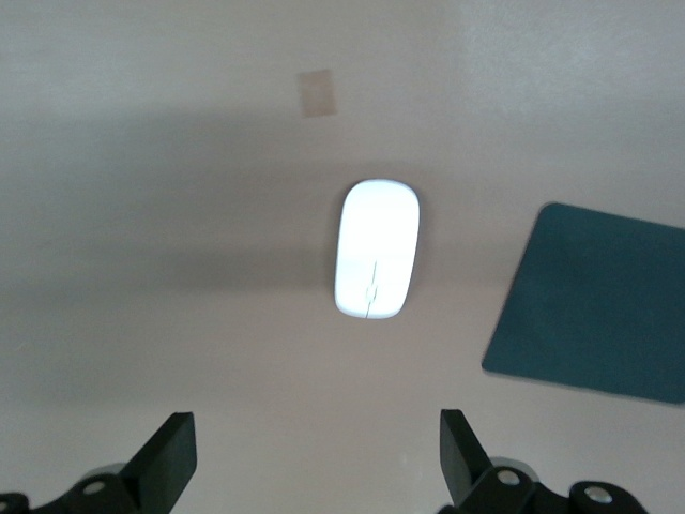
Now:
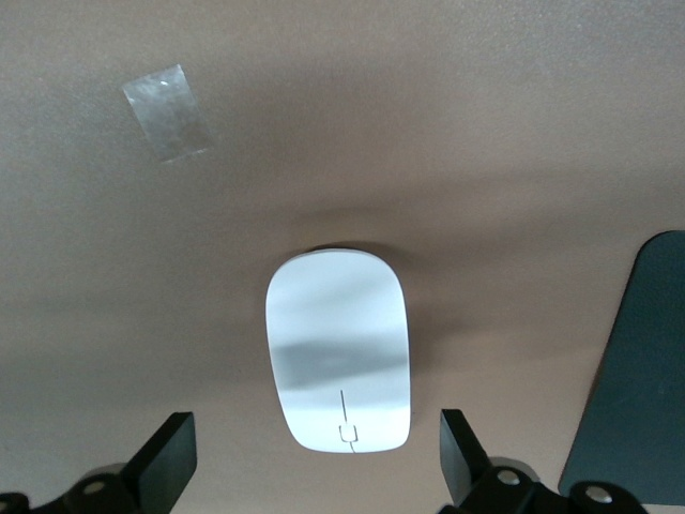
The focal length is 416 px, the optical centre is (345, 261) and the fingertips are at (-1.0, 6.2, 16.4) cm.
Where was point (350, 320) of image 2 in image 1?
[390, 219]
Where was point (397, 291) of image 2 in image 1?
[417, 208]
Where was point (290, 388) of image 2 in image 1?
[346, 257]
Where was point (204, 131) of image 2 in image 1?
[334, 105]
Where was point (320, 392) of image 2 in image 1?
[362, 262]
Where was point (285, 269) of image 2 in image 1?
[357, 186]
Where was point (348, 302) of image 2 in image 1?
[390, 209]
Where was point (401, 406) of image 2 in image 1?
[405, 279]
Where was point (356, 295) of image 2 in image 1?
[395, 205]
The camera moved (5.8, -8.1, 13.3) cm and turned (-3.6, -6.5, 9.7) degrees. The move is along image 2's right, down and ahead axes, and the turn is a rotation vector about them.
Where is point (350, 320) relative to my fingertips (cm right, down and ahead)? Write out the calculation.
Same point in image 1: (390, 219)
Lens distortion: small
With the camera's turn undone = (390, 219) rotated by (3.6, 6.5, -9.7) degrees = (429, 180)
Shift in y = 180 - 320 = -140 px
Pixels from centre = 180 - 261 = -81 px
Depth = (focal length * move down - pixels from centre * move ahead) / shift = (416 * (-8.1) - (-81) * 13.3) / (-140) = (-3369.6 - (-1077.3)) / (-140) = -2292.3 / (-140) = 16.4 cm
Right of the camera = (x - centre x) * depth / focal length = (350 - 345) * 16.4 / 416 = 0.2 cm
Down from the camera = (y - centre y) * depth / focal length = (320 - 261) * 16.4 / 416 = 2.3 cm
Offset = (right, down, depth) - fingertips = (0.2, 2.3, 16.4) - (-1.0, 6.2, 16.4) = (1.2, -3.9, 0.0) cm
Between the fingers? no
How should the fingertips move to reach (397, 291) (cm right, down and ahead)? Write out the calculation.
Same point in image 1: (417, 208)
Lens distortion: small
With the camera's turn undone = (417, 208) rotated by (3.6, 6.5, -9.7) degrees = (455, 164)
Shift in y = 164 - 291 = -127 px
Pixels from centre = 164 - 261 = -97 px
Depth = (focal length * move down - pixels from centre * move ahead) / shift = (416 * (-8.1) - (-97) * 13.3) / (-127) = (-3369.6 - (-1290.1)) / (-127) = -2079.5 / (-127) = 16.4 cm
Right of the camera = (x - centre x) * depth / focal length = (397 - 345) * 16.4 / 416 = 2.0 cm
Down from the camera = (y - centre y) * depth / focal length = (291 - 261) * 16.4 / 416 = 1.2 cm
Offset = (right, down, depth) - fingertips = (2.0, 1.2, 16.4) - (-1.0, 6.2, 16.4) = (3.0, -5.0, 0.0) cm
Between the fingers? no
